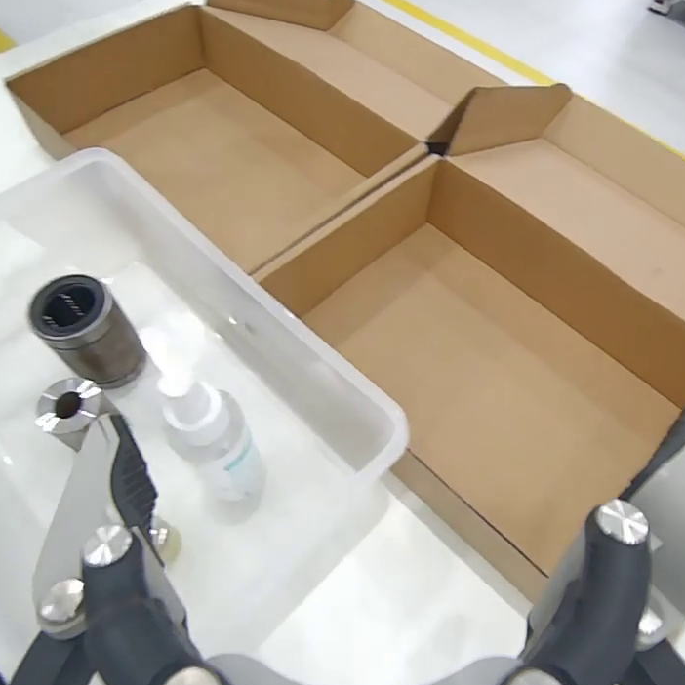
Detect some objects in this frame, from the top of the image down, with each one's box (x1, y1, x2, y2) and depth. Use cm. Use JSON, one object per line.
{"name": "metal cylindrical bearing", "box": [28, 275, 146, 388], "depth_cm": 31.6}
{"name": "white spray bottle", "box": [158, 376, 265, 503], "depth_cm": 21.3}

